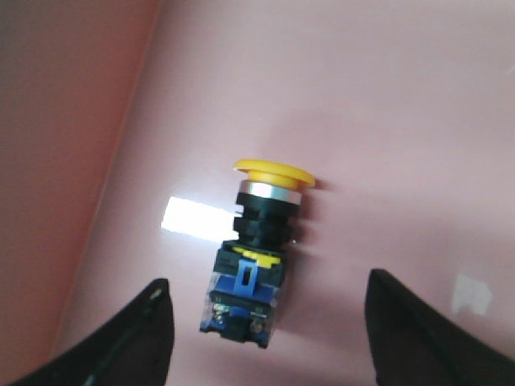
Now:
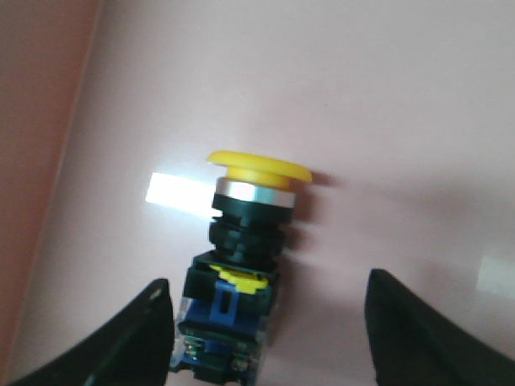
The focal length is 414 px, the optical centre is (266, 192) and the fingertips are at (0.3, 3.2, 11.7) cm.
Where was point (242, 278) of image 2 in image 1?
[261, 255]
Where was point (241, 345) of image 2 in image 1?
[258, 310]
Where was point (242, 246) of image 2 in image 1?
[260, 233]
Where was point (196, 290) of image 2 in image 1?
[224, 266]
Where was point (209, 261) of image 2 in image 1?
[234, 245]
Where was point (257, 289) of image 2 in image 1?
[272, 264]
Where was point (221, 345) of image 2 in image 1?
[242, 310]
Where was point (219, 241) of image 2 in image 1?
[242, 229]
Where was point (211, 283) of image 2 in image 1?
[236, 261]
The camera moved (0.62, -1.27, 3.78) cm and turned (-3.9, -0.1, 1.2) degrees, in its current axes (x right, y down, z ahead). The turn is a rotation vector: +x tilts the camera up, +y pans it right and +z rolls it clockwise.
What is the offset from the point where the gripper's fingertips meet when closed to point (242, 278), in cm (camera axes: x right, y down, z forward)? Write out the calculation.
Match in image 1: (261, 255)
Lens distortion: small
Without the rotation = (261, 255) rotated by (3.9, 0.1, -1.2) degrees = (263, 227)
Shift in y = 227 - 278 = -51 px
Pixels from centre = 227 - 192 = 35 px
Depth = (focal length × move down - pixels from centre × move ahead) / shift = (414 × (-1.27) - 35 × 3.78) / (-51) = (-525.78 - 132.3) / (-51) = -658.08 / (-51) = 12.9 cm
Right of the camera = (x - centre x) × depth / focal length = (242 - 266) × 12.9 / 414 = -0.7 cm
Down from the camera = (y - centre y) × depth / focal length = (278 - 192) × 12.9 / 414 = 2.7 cm
Offset = (right, down, depth) - fingertips = (-0.7, 2.7, 12.9) - (0.3, 3.2, 11.7) = (-1.0, -0.5, 1.2) cm
Between the fingers? maybe
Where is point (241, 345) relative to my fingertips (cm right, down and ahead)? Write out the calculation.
Match in image 1: (258, 310)
Lens distortion: small
Without the rotation = (258, 310) rotated by (3.9, 0.1, -1.2) degrees = (261, 280)
Shift in y = 280 - 345 = -65 px
Pixels from centre = 280 - 192 = 88 px
Depth = (focal length × move down - pixels from centre × move ahead) / shift = (414 × (-1.27) - 88 × 3.78) / (-65) = (-525.78 - 332.64) / (-65) = -858.42 / (-65) = 13.2 cm
Right of the camera = (x - centre x) × depth / focal length = (241 - 266) × 13.2 / 414 = -0.8 cm
Down from the camera = (y - centre y) × depth / focal length = (345 - 192) × 13.2 / 414 = 4.9 cm
Offset = (right, down, depth) - fingertips = (-0.8, 4.9, 13.2) - (0.3, 3.2, 11.7) = (-1.1, 1.7, 1.5) cm
Between the fingers? no
